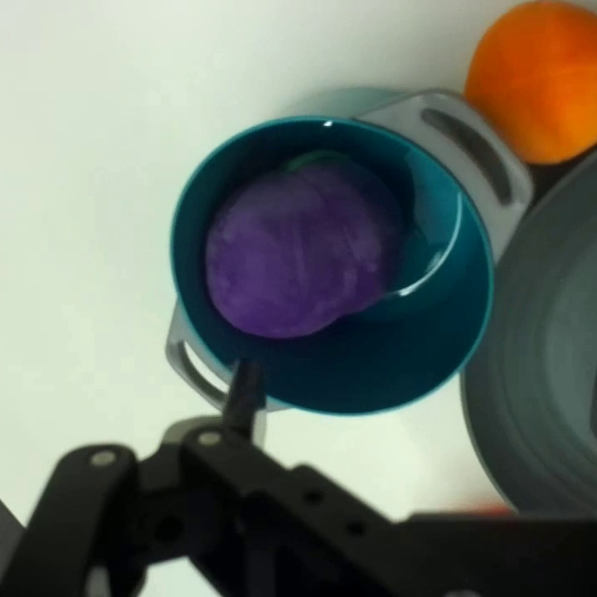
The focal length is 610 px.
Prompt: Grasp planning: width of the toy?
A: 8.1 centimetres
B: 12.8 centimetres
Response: A

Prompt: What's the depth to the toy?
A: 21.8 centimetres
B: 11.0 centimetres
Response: A

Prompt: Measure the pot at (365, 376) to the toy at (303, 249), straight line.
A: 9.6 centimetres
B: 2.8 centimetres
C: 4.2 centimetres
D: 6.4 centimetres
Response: D

